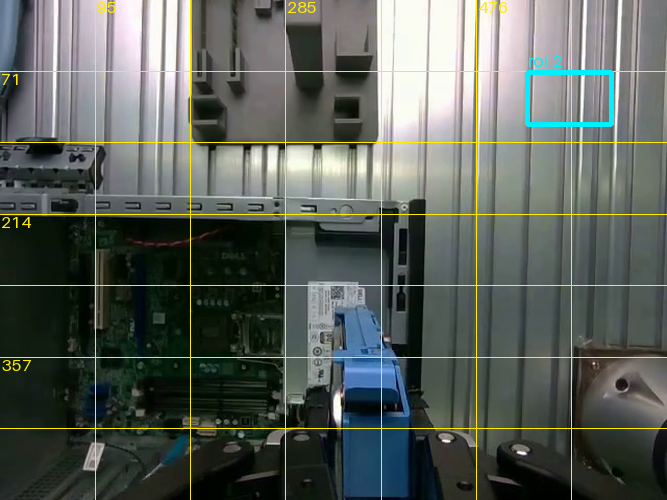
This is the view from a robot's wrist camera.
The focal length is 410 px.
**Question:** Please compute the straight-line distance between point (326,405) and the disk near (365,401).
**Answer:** Around 0.6 inches

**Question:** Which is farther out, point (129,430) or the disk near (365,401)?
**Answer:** Point (129,430)

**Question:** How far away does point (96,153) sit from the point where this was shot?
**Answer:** Around 13.2 inches

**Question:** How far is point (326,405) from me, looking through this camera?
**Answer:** Around 5.5 inches

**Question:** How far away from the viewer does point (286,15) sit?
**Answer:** Around 12.5 inches

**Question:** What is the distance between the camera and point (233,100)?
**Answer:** Around 17.9 inches

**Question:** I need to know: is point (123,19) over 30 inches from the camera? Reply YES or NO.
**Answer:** NO

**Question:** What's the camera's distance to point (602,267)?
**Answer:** Around 18.3 inches

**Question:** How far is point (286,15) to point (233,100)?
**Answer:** Around 6.2 inches

